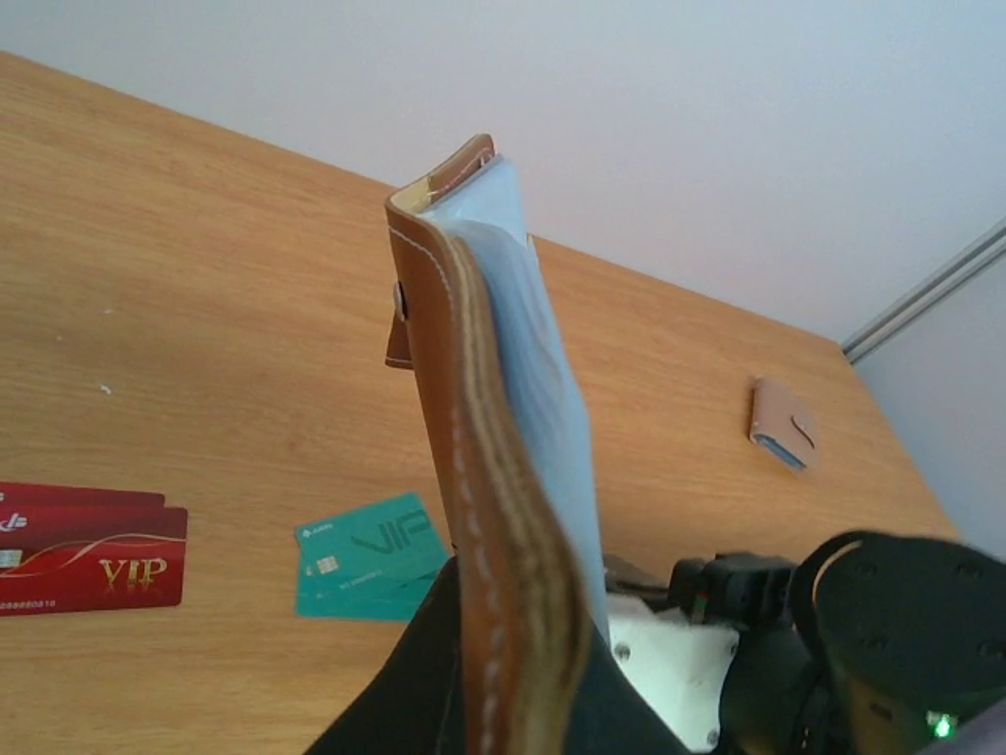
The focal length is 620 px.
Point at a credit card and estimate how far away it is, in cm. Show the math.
Position in the image: (74, 557)
Opposite edges: (93, 505), (93, 609)
Span in the image = 609 - 505 = 104 px
True span ≈ 5.2 cm
Depth = focal length × true span / span in the image = 620 × 5.2 / 104 = 31.0 cm
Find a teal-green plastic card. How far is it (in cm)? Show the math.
Position in the image: (371, 559)
Opposite edges: (370, 506), (373, 618)
Span in the image = √((373 - 370)² + (618 - 506)²) = 112 px
True span ≈ 6.8 cm
Depth = focal length × true span / span in the image = 620 × 6.8 / 112 = 37.6 cm
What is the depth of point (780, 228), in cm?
75.5
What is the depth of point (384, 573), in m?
0.366
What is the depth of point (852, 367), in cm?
95.3
